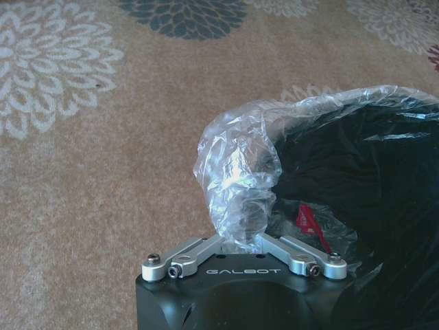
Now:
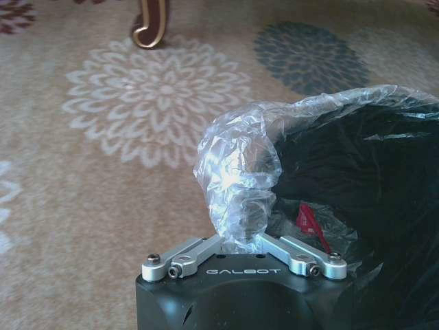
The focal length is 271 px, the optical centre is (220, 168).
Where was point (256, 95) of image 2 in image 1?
[120, 44]
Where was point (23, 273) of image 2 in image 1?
out of view
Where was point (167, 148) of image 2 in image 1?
[10, 119]
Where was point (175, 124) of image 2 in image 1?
[19, 89]
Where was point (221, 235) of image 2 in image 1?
moved
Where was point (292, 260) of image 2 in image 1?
moved
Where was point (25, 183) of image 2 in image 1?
out of view
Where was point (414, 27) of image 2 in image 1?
out of view
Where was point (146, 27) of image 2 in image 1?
out of view
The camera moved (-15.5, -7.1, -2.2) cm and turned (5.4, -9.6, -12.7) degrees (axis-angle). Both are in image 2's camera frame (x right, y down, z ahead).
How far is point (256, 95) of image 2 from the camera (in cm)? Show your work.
Same point in image 1: (120, 44)
Lens distortion: small
With the camera's turn undone = (120, 44) rotated by (-5.4, 9.6, 12.7) degrees = (196, 65)
Shift in x = 196 − 256 = -60 px
Pixels from centre = 196 − 220 = -24 px
Depth = (focal length × move right − pixels from centre × move ahead) / shift = (271 × (-15.5) − (-24) × (-2.2)) / (-60) = (-4200.5 − 52.8) / (-60) = -4253.3 / (-60) = 70.9 cm
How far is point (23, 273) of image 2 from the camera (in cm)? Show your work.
Same point in image 1: out of view, so can't triangulate
Estimated depth ≈ 40.4 cm
